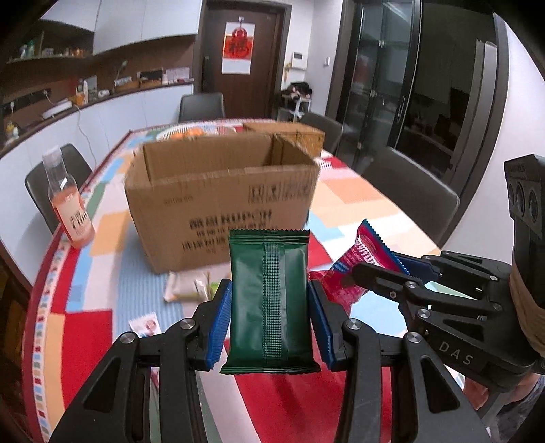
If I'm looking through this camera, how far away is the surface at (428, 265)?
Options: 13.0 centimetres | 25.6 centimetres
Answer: 13.0 centimetres
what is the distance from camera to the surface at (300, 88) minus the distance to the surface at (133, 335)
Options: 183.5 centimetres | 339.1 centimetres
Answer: 183.5 centimetres
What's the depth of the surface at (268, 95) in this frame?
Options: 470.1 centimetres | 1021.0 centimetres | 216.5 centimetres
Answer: 216.5 centimetres
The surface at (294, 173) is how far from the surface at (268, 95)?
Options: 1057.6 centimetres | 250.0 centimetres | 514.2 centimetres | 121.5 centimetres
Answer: 250.0 centimetres
